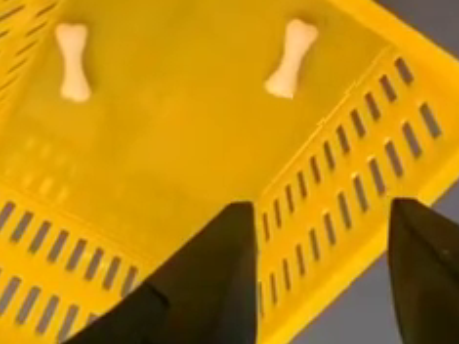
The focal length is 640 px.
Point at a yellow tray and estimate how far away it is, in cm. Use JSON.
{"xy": [47, 192], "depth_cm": 22.3}
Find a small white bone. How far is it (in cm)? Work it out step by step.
Location: (303, 34)
Edge pixels: (276, 96), (305, 22)
Apparent span = sqrt((305 - 276)**2 + (96 - 22)**2) = 79 px
True span ~ 2.4 cm
Depth = focal length * true span / apparent span = 640 * 2.4 / 79 = 19.4 cm
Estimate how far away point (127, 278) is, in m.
0.228
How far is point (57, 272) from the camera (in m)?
0.215
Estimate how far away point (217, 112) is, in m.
0.205
